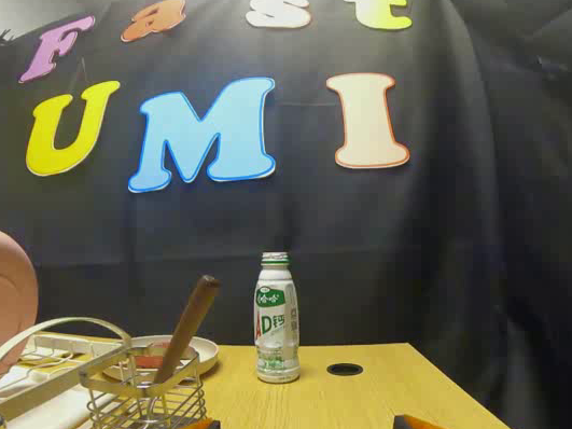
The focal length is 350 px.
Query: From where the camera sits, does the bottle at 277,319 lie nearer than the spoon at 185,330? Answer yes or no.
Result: no
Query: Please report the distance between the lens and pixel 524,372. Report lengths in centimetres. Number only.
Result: 50.5
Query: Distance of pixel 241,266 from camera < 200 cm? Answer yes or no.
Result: yes
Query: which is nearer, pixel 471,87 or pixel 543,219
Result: pixel 543,219
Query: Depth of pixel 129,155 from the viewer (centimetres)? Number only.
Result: 80.3
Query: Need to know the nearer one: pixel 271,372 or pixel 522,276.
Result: pixel 271,372
